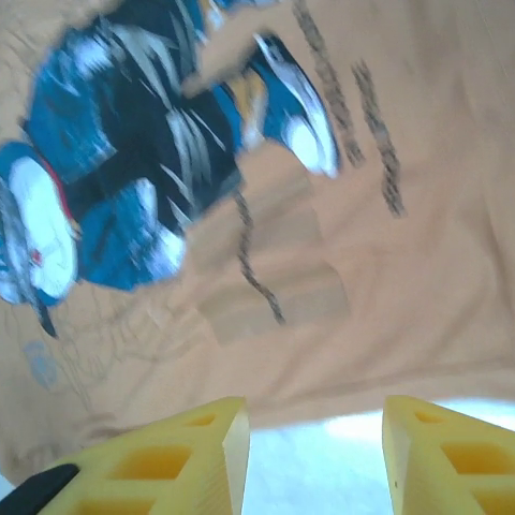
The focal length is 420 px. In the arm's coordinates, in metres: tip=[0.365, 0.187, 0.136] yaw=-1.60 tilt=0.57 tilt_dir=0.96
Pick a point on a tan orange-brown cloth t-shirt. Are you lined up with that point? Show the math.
Tan orange-brown cloth t-shirt: at (403, 240)
Spot straight below the gripper: (434, 295)
Gap right in the image ≈ -0.015 m
Gap up in the image ≈ 0.026 m
Image right, in the arm's axes = (cos(yaw), sin(yaw)) = (cos(-1.60), sin(-1.60)) = (-0.029, -1.000)
Image up, in the arm's axes = (-sin(yaw), cos(yaw)) = (1.000, -0.029)
Move = gap right × image right + gap up × image up = -0.015 × (-0.029, -1.000) + 0.026 × (1.000, -0.029) = (0.026, 0.014) m
Goal = tip + move = (0.365, 0.187) + (0.026, 0.014) = (0.391, 0.201) m
Distance to move = √(0.026² + 0.014²) = 0.030 m
Lined up (within 0.02 m)? 0.030 ≥ 0.02, so no
